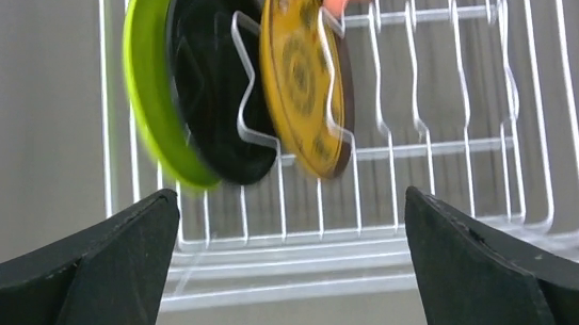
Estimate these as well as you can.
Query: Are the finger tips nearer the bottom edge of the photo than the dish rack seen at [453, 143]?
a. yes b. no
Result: a.
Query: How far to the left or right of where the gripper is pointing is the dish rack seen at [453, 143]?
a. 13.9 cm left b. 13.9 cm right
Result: b.
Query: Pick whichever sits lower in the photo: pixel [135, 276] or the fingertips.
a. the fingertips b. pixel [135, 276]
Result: b.
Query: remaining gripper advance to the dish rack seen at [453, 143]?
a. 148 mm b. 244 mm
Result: a.
